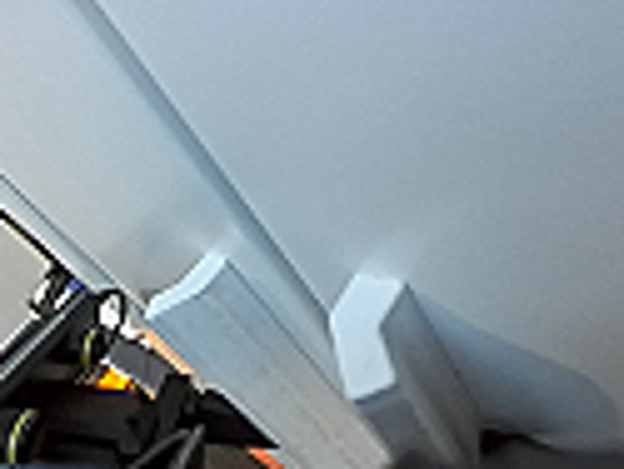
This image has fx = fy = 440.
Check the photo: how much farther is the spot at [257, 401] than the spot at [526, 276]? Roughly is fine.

Roughly 87 millimetres

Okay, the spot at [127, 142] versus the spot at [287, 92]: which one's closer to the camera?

The spot at [287, 92]

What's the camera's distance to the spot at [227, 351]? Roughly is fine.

Roughly 156 millimetres

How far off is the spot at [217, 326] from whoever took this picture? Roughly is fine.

Roughly 150 millimetres

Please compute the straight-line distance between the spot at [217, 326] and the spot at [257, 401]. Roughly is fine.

Roughly 38 millimetres

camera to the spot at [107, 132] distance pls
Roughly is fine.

Roughly 139 millimetres

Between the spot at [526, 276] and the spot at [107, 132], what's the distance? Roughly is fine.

Roughly 127 millimetres

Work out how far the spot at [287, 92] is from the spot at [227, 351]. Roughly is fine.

Roughly 105 millimetres

